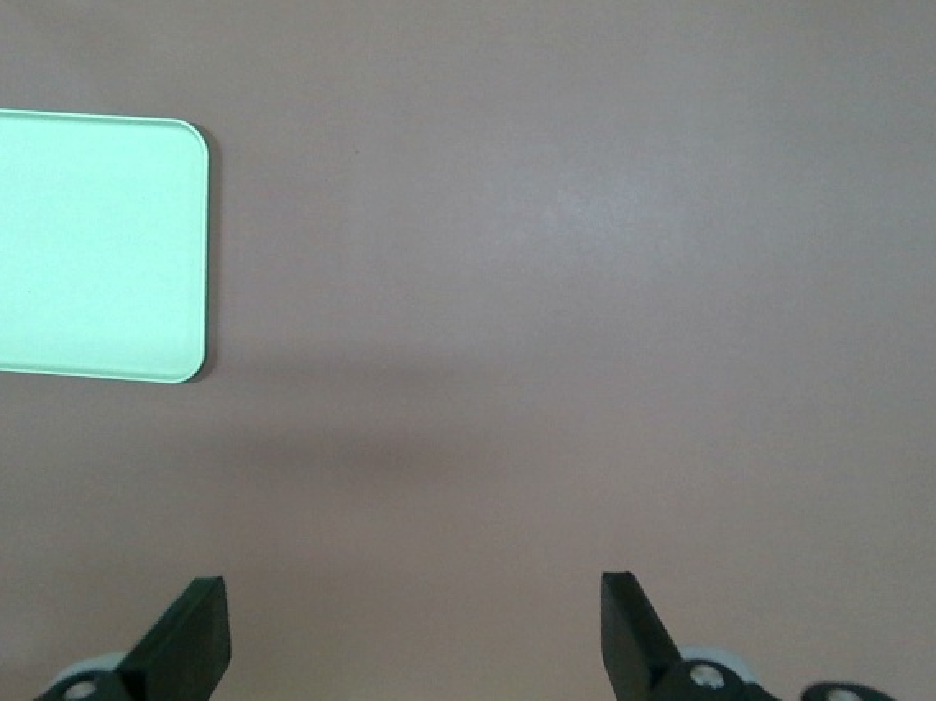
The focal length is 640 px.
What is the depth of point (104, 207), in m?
0.64
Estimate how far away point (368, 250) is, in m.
0.64
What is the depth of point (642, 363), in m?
0.65
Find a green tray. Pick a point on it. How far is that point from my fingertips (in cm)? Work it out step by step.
Where the fingertips would meet: pixel (415, 583), depth ≈ 16.4 cm
Green tray: pixel (68, 219), depth ≈ 64.7 cm
Forward = object depth − fingertip depth = 64.7 − 16.4 = 48.3 cm
Right of the fingertips ≈ -38.9 cm
Down from the fingertips ≈ -19.7 cm
Distance = √(forward² + right² + down²) = √(48.3² + (-38.9)² + (-19.7)²) = 65.1 cm
